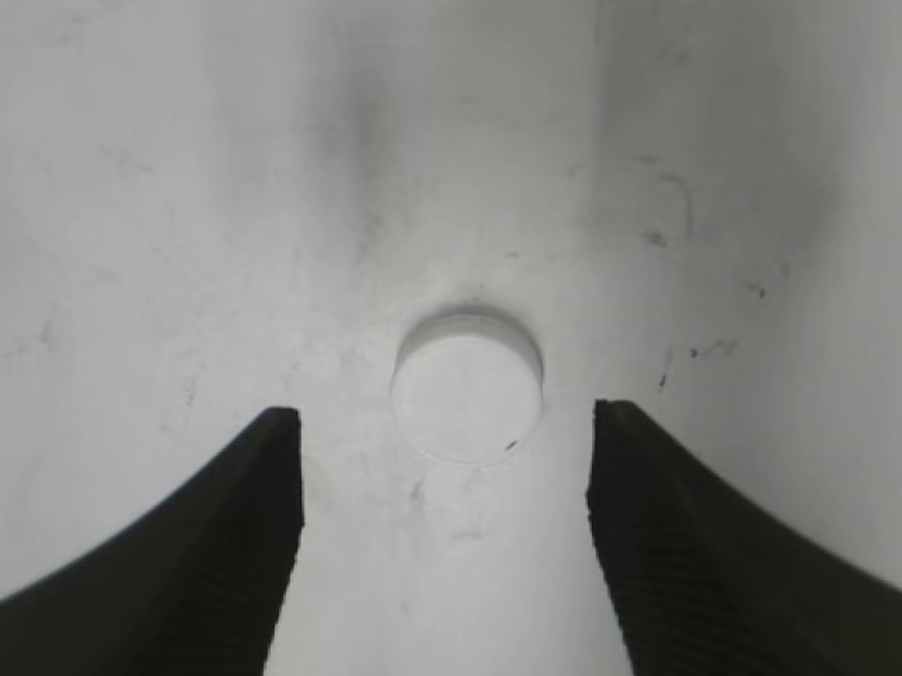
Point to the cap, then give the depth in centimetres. (467, 387), 17.2 cm
